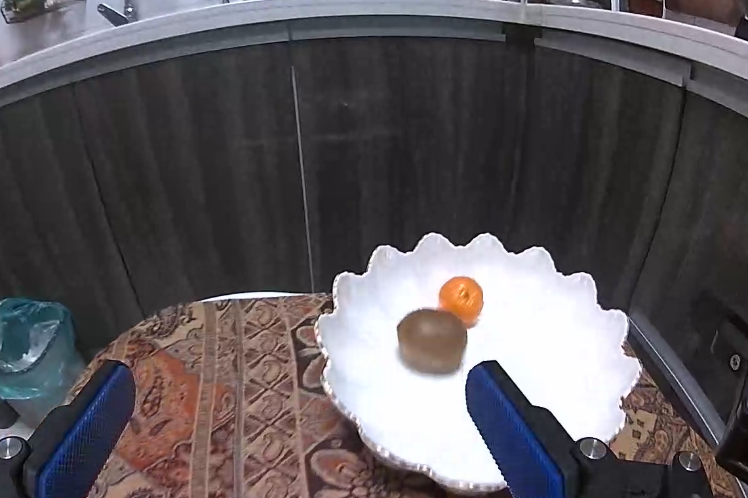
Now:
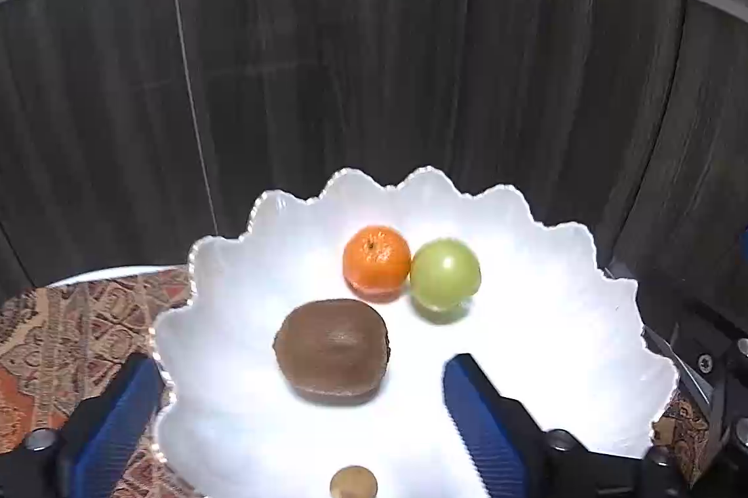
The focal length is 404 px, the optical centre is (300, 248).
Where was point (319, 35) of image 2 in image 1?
[407, 117]
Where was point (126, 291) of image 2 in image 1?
[270, 307]
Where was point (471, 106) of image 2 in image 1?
[527, 178]
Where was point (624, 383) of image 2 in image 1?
[608, 376]
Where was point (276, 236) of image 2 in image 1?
[386, 275]
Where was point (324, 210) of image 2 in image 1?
[415, 259]
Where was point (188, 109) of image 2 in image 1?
[299, 172]
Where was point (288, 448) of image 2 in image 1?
[390, 406]
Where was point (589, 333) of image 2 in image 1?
[589, 346]
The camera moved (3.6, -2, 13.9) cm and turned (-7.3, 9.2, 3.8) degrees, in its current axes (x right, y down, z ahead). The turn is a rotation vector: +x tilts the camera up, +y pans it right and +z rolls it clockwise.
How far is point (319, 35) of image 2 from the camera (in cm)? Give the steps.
In image 1: (407, 117)
Lens distortion: too large to triangulate
Depth ≈ 52.7 cm
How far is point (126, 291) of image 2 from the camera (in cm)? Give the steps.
In image 1: (270, 307)
Lens distortion: too large to triangulate
Depth ≈ 29.8 cm
